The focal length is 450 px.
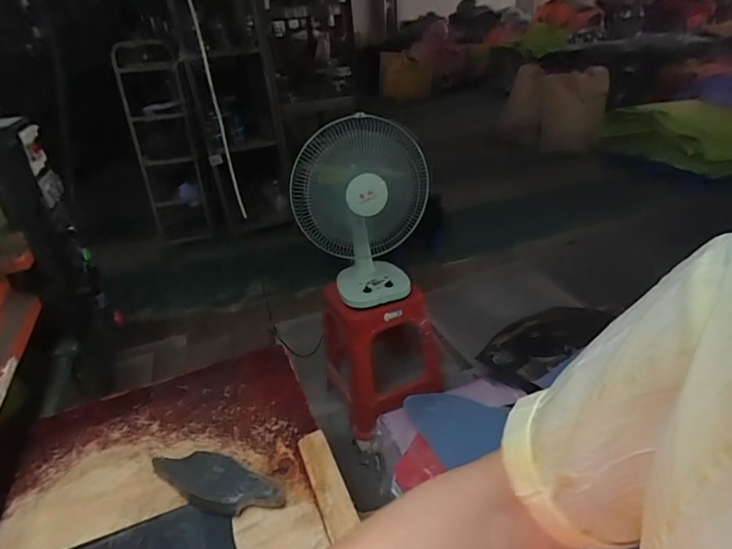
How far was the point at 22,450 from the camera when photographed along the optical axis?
1.968 feet

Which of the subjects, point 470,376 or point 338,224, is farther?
point 470,376

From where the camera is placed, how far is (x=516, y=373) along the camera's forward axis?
62.66 inches

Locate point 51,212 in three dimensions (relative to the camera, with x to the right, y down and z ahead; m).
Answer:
(-0.575, -0.114, 0.815)

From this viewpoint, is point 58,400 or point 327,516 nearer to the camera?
point 327,516

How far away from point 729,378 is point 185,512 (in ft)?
1.723

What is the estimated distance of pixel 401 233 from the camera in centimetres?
140.1

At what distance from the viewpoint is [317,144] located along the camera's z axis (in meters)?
1.307

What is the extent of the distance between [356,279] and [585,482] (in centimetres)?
127.1

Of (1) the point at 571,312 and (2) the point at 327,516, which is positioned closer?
(2) the point at 327,516

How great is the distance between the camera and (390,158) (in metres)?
1.393

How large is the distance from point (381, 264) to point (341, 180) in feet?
1.100

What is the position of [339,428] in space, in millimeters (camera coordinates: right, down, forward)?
(-105, 613, 1775)

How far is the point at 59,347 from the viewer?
785 mm

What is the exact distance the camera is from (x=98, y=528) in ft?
1.634

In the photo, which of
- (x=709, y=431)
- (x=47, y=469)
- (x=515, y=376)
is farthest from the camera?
(x=515, y=376)

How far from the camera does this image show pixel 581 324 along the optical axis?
1656mm

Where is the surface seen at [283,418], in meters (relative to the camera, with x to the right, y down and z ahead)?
(-0.114, 0.198, 0.615)

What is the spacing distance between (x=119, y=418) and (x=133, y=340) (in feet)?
4.999

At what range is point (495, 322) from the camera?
2020 mm

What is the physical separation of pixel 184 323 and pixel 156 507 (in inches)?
66.78

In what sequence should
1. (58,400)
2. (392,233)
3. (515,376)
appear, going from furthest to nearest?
(515,376)
(392,233)
(58,400)

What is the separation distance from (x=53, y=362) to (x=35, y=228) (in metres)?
0.230
